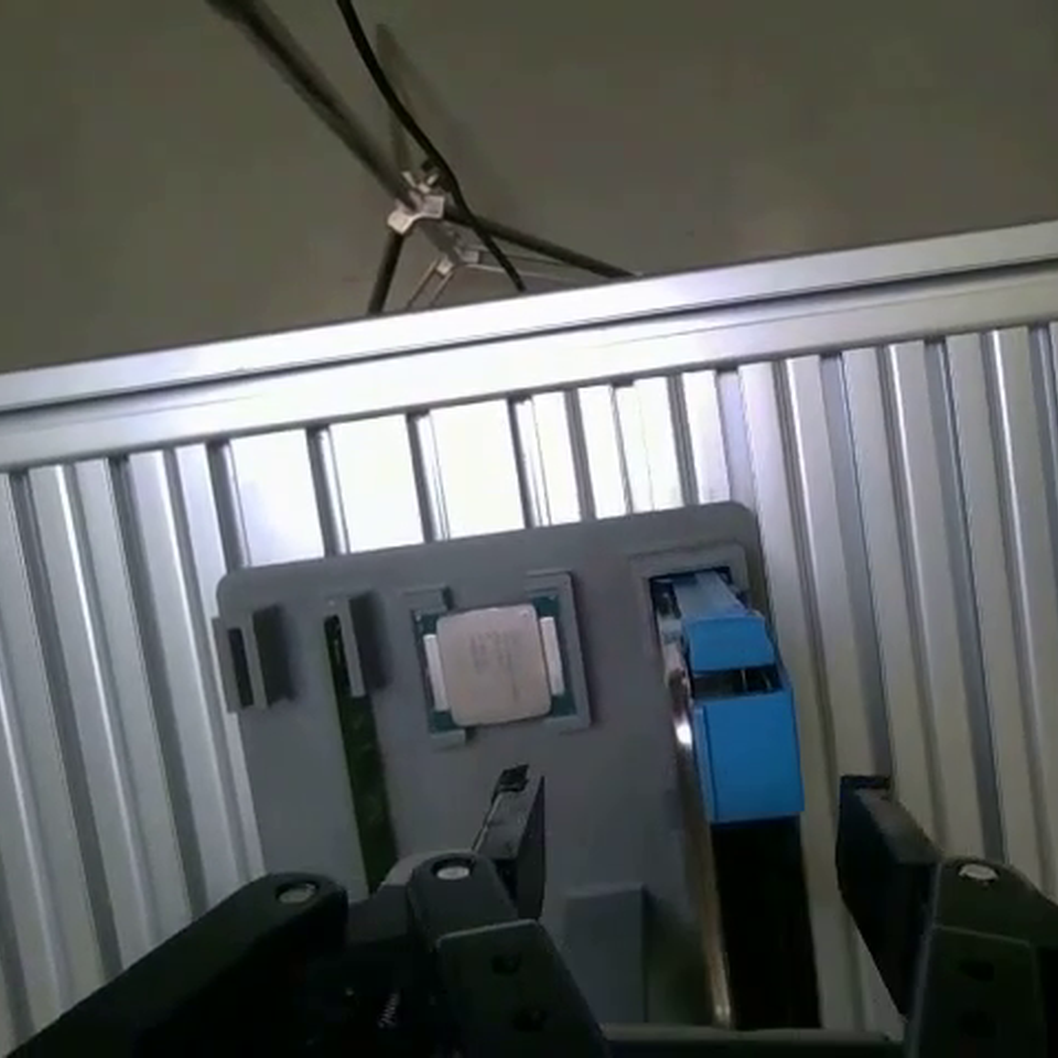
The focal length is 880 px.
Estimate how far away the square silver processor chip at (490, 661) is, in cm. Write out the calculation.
Actual size: about 4.2 cm
Endpoints: (484, 608), (497, 722)
Size in pixels = sqrt((497 - 484)^2 + (722 - 608)^2) = 115 px
Distance = focal length * actual size / size in pixels = 880 * 4.2 / 115 = 32.1 cm
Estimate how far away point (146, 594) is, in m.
0.339
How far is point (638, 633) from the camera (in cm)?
33.1
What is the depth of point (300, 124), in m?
1.143
